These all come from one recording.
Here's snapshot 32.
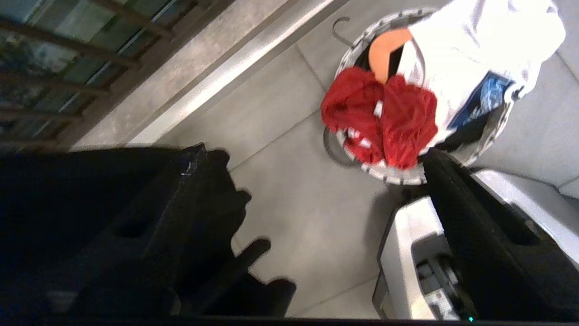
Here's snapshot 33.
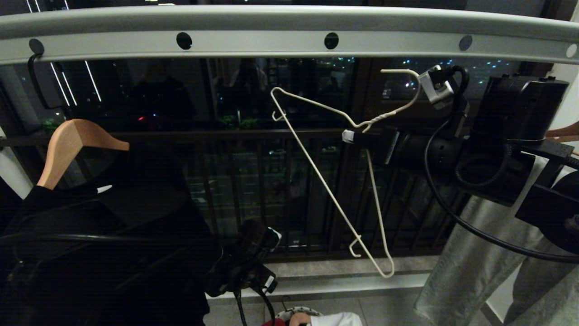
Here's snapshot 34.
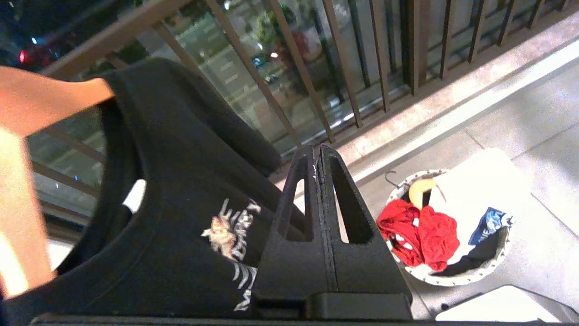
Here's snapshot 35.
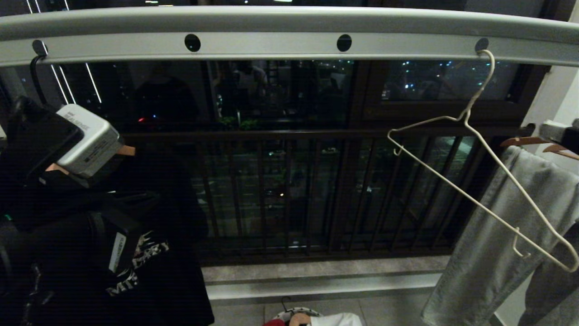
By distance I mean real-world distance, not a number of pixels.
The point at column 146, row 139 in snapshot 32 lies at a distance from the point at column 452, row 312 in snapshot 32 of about 42.1 in.
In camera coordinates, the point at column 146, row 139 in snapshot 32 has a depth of 39.5 in.
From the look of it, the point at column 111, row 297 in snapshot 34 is 9.0 in from the camera.
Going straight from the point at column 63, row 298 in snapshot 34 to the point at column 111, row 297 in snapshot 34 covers 1.3 in.
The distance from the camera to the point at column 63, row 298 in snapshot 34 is 8.0 in.
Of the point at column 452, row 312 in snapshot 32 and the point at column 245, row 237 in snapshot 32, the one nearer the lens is the point at column 452, row 312 in snapshot 32.
